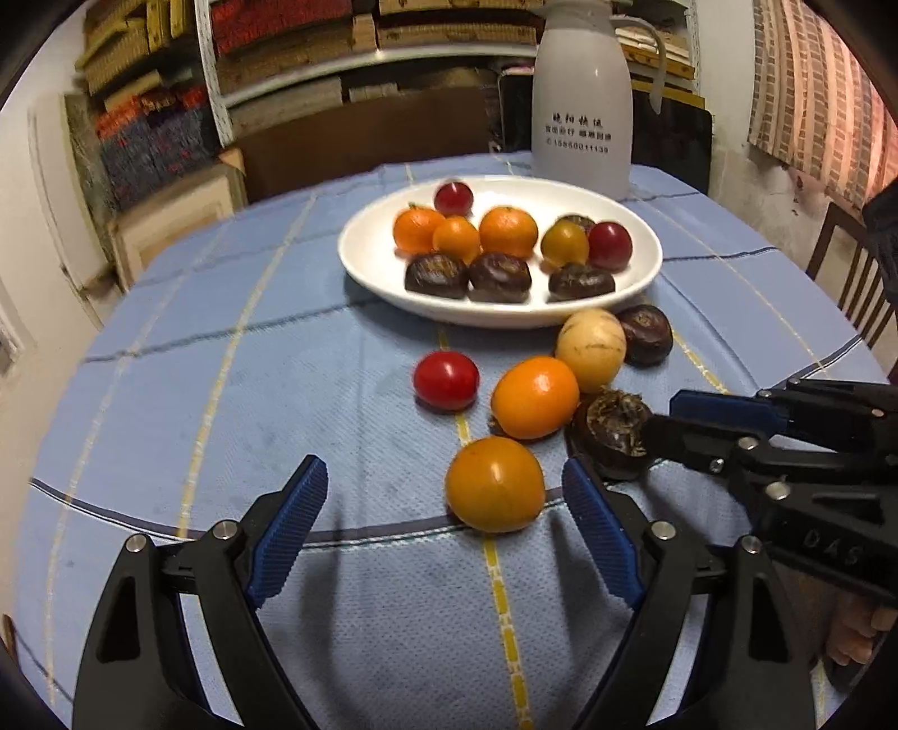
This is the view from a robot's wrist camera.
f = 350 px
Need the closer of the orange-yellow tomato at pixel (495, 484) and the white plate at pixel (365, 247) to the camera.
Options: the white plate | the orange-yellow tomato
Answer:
the orange-yellow tomato
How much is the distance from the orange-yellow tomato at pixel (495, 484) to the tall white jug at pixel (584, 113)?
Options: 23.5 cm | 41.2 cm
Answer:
41.2 cm
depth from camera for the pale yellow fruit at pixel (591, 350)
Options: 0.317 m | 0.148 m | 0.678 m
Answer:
0.148 m
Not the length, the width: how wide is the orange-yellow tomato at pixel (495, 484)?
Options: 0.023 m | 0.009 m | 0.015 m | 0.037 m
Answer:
0.037 m
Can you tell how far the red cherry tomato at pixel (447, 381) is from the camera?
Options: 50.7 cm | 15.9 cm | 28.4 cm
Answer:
15.9 cm
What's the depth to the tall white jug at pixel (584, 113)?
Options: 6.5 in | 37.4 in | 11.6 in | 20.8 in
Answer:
11.6 in
